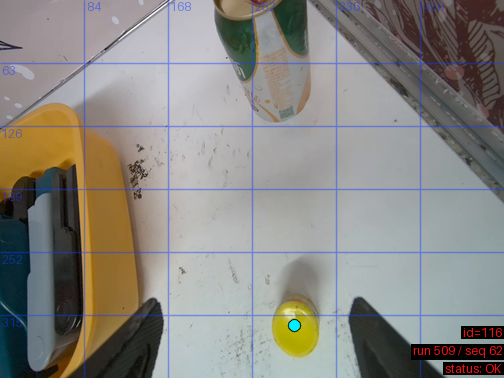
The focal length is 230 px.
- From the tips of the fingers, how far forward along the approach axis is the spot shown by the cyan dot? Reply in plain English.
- To be level with the spot shown by the cyan dot, the gripper must still advance 3.8 centimeters.
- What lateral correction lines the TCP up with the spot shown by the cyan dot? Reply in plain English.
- The TCP must translate sideways to align with the spot shown by the cyan dot, by 2.6 centimeters right.
